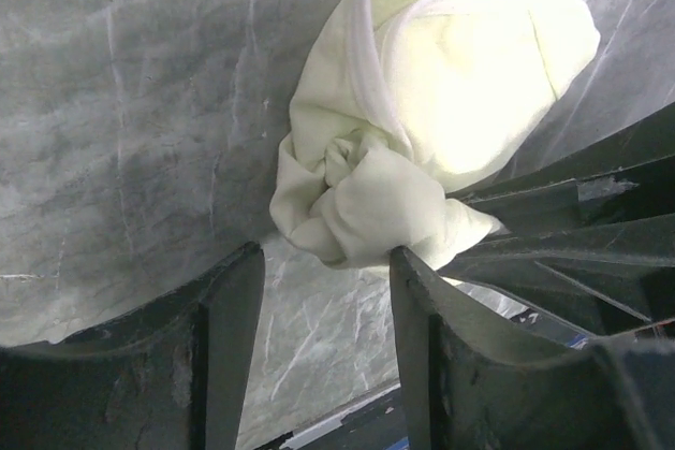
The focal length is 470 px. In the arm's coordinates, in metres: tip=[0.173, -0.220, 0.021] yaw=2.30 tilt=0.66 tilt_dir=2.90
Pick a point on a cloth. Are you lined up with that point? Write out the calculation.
Cloth: at (453, 47)
Going straight down, the gripper lands at: (324, 249)
Gap right in the picture ≈ 0.041 m
Gap up in the picture ≈ 0.060 m
Picture right, in the arm's axes = (cos(yaw), sin(yaw)) = (cos(2.30), sin(2.30)) = (-0.666, 0.746)
Picture up, in the arm's axes = (-sin(yaw), cos(yaw)) = (-0.746, -0.666)
Move = gap right × picture right + gap up × picture up = 0.041 × (-0.666, 0.746) + 0.060 × (-0.746, -0.666) = (-0.072, -0.009) m
Target = tip + move = (0.173, -0.220) + (-0.072, -0.009) = (0.101, -0.229) m
Distance to move = √((-0.072)² + (-0.009)²) = 0.073 m
Lined up (within 0.02 m)? 0.073 ≥ 0.02, so no
